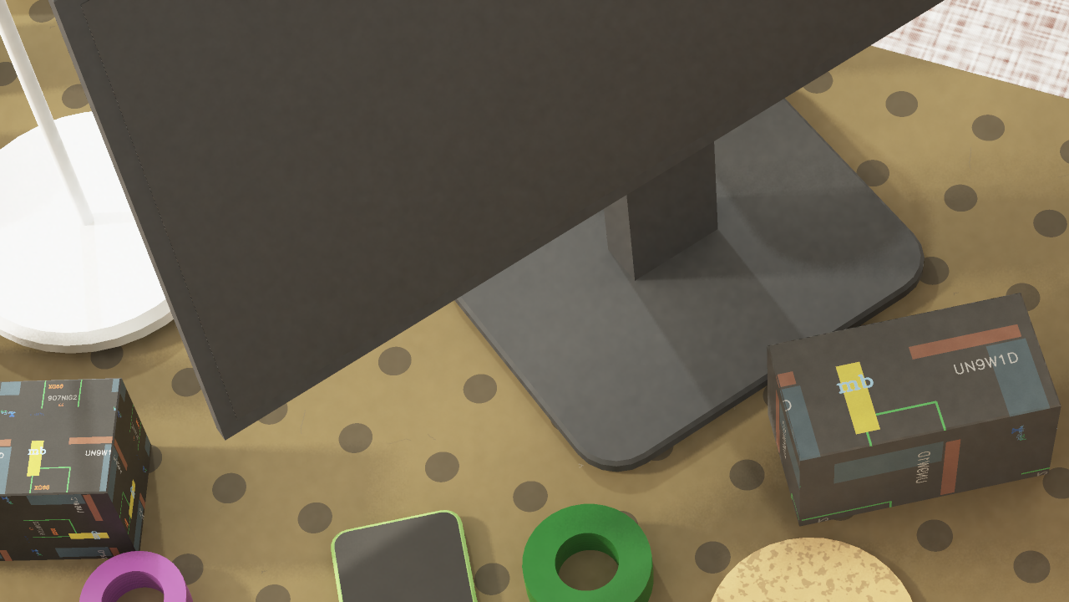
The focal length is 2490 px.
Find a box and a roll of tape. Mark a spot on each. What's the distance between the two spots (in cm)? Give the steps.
Box: at (911, 409), depth: about 120.9 cm
Roll of tape: at (583, 536), depth: about 124.9 cm
Gap across the image: about 17.2 cm
Depth gap = 124.9 - 120.9 = 4.0 cm
Distance = sqrt(gap across the image^2 + depth gap^2) = sqrt(17.2^2 + 4.0^2) = 17.7 cm
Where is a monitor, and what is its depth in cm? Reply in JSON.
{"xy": [477, 160], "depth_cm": 114.7}
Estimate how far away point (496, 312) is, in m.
1.332
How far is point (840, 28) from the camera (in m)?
1.253
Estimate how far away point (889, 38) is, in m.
2.189
